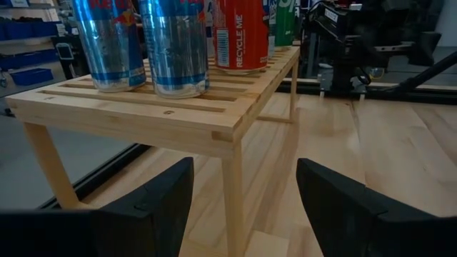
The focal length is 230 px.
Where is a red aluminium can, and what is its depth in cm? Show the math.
Pixel: (240, 15)
Edge pixels: (214, 37), (268, 37)
Size in the image = 268 − 214 = 54 px
Actual size ≈ 6.0 cm
Depth = focal length × actual size / size in the image = 230 × 6.0 / 54 = 25.6 cm
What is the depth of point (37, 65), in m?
4.449
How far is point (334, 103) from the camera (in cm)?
63.4
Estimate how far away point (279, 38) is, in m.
0.404
